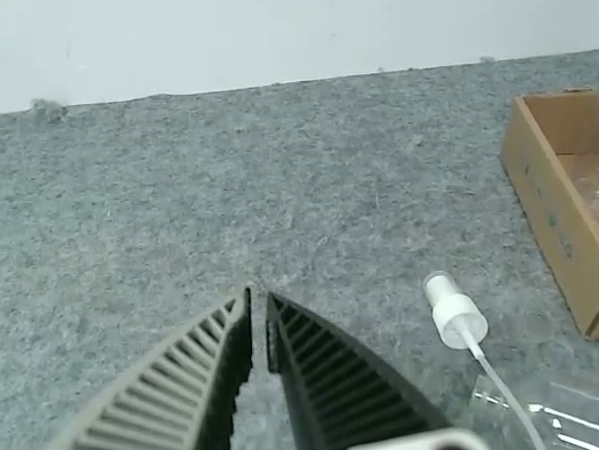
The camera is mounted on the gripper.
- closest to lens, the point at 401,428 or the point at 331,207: The point at 401,428.
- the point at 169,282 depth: 38.6cm.
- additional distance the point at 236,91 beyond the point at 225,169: 9.1cm.
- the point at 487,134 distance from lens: 48.4cm.
